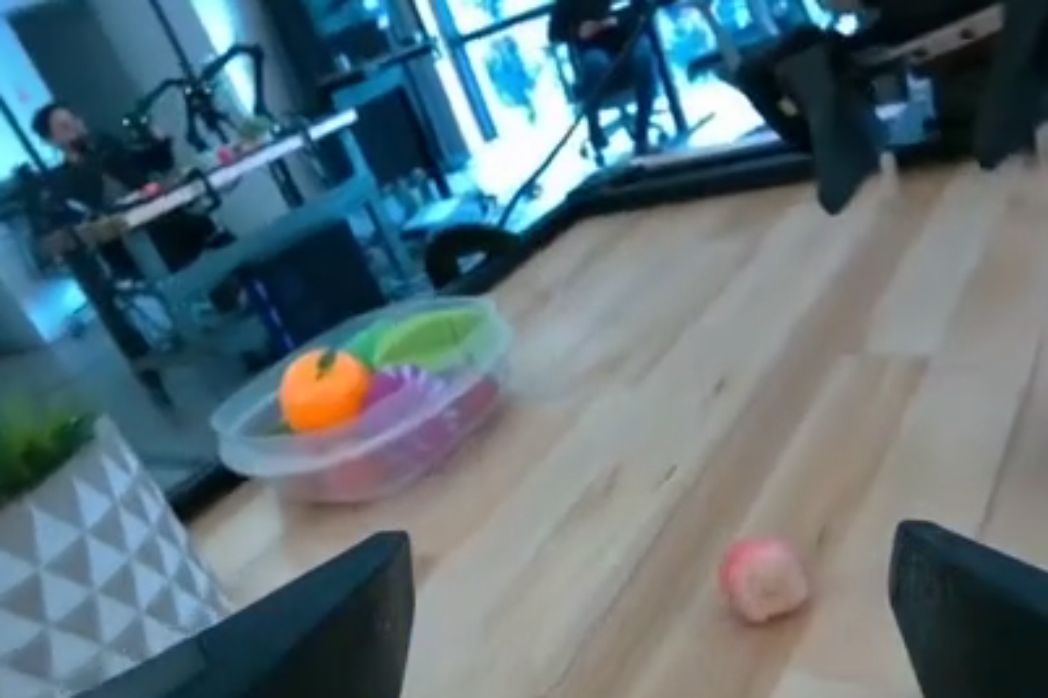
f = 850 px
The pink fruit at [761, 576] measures 28 millimeters across.
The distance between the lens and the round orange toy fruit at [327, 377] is 472 millimeters.
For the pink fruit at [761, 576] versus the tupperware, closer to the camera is the pink fruit.
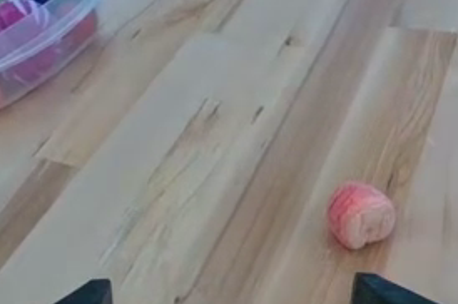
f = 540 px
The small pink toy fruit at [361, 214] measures 29 millimeters across.
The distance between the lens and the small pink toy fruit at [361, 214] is 230 millimeters.
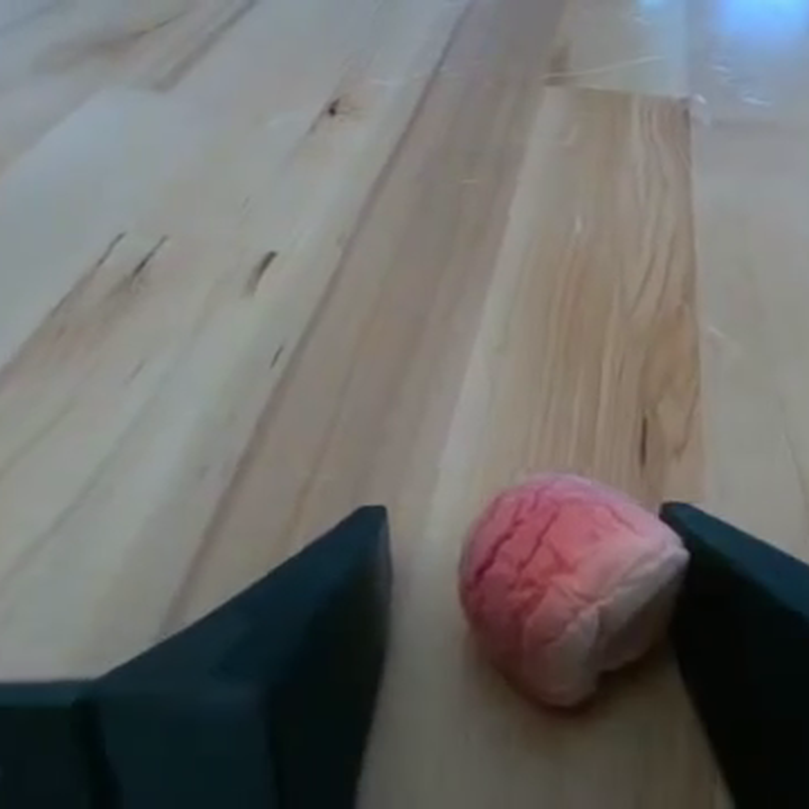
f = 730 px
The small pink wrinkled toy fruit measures 27 millimeters across.
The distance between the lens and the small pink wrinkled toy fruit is 86 millimeters.
